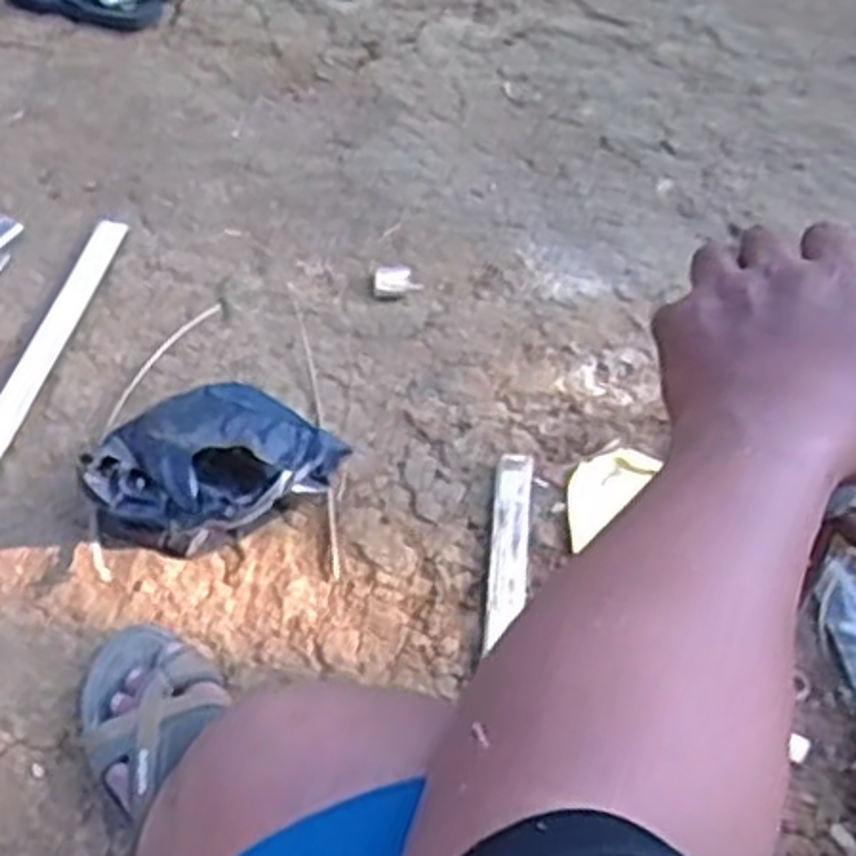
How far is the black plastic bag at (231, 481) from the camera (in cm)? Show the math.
Edges: (101, 538), (319, 426)
Actual size ≈ 21.2 cm
Size in the image = sqrt((319 - 101)^2 + (538 - 426)^2) = 245 px
Focal length ≈ 1100 px
Depth = focal length * actual size / size in the image = 1100 * 21.2 / 245 = 95.2 cm
